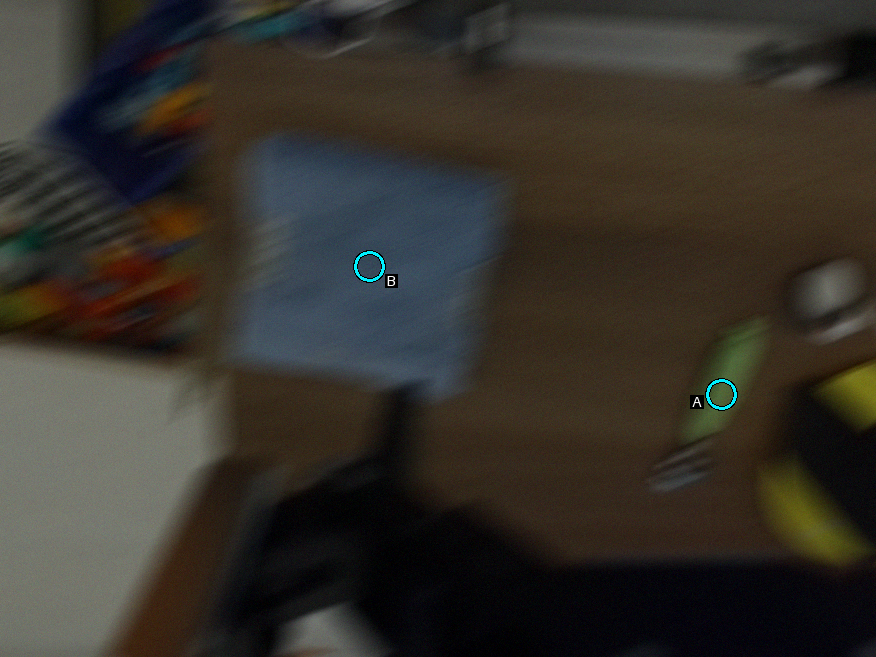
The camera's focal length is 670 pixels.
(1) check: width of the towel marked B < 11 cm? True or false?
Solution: false
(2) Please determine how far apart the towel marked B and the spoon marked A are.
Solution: 28.1 cm
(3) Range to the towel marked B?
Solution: 48.0 cm
